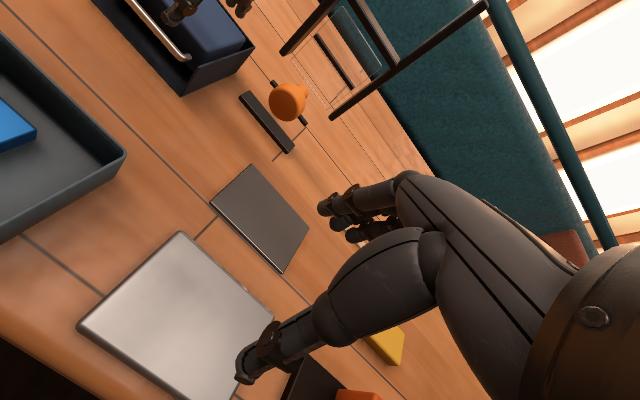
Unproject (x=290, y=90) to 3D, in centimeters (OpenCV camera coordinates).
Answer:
(-3.5, -13.2, 33.4)

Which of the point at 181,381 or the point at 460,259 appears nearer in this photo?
the point at 460,259

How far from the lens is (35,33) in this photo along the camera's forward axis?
0.282 metres

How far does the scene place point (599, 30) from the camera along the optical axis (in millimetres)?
1586

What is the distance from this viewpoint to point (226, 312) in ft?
1.006

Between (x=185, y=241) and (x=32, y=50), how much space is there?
0.239 m

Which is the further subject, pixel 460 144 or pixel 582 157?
pixel 582 157

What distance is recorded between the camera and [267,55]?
550 millimetres

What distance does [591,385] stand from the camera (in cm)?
3.6

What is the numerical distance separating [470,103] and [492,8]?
1.434 ft

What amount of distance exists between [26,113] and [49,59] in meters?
0.072

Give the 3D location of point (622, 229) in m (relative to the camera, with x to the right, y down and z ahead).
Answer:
(2.562, 0.250, 2.351)

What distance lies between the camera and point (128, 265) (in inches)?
10.58

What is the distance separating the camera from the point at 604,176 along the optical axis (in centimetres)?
200.7

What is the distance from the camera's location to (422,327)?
1.969ft

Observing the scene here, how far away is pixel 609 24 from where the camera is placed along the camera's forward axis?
61.33 inches

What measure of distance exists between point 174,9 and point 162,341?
0.292 meters

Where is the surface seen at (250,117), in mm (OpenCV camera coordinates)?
(-114, -136, 456)

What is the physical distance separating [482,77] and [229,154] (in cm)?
155.3

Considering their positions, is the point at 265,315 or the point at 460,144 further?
the point at 460,144

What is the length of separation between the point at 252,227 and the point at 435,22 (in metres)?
1.529

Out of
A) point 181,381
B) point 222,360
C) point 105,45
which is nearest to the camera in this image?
point 181,381

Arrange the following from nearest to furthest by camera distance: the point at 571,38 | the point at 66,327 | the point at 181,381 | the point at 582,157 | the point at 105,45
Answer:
the point at 66,327 < the point at 181,381 < the point at 105,45 < the point at 571,38 < the point at 582,157
